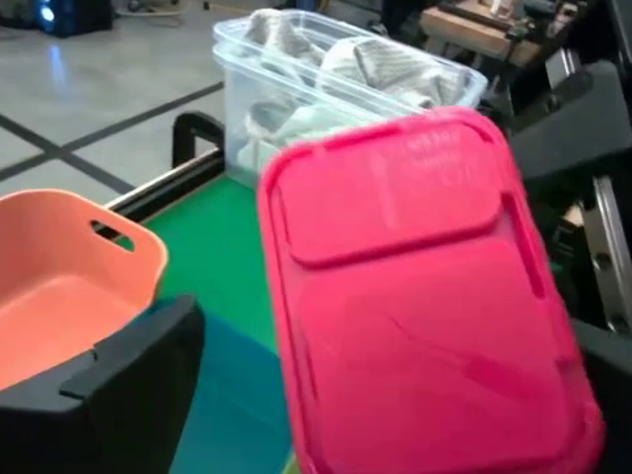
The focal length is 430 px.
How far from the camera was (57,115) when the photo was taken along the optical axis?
2.530 meters

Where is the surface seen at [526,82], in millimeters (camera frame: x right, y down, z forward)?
(82, -61, 169)

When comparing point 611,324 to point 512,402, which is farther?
point 611,324

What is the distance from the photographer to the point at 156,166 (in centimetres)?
234.0

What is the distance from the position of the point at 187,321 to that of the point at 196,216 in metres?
0.446

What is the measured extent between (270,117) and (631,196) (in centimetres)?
44.8

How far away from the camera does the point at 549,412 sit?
0.062 m

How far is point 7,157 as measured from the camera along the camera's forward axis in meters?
2.104

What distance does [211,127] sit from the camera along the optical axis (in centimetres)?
62.3

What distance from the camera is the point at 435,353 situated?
65 mm

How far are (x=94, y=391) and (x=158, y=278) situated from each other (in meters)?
0.270

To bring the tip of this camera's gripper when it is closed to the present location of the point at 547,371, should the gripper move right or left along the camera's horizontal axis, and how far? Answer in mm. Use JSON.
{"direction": "right", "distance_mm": 27}

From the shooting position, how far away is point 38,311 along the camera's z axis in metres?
0.351

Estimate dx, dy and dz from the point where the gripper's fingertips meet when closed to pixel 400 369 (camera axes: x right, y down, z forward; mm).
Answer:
(5, 0, -45)

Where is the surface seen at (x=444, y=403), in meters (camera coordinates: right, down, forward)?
(0.019, 0.025, 0.063)

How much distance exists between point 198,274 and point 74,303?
0.120 meters

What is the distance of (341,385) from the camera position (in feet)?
0.213

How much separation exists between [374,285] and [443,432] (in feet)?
0.078

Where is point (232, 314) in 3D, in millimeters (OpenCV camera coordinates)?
(-81, 75, 414)

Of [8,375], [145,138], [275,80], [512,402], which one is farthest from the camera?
[145,138]

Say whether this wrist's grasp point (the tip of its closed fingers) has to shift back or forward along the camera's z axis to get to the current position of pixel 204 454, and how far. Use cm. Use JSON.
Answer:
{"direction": "forward", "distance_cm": 18.6}

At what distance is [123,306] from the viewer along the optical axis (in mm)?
372

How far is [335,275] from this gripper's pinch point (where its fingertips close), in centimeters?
4.4

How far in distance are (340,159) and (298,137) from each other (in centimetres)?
47.1

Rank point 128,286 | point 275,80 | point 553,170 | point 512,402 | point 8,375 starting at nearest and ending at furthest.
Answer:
point 512,402 < point 553,170 < point 8,375 < point 128,286 < point 275,80

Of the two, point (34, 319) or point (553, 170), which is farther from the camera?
point (34, 319)

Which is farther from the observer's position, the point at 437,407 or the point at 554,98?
the point at 554,98
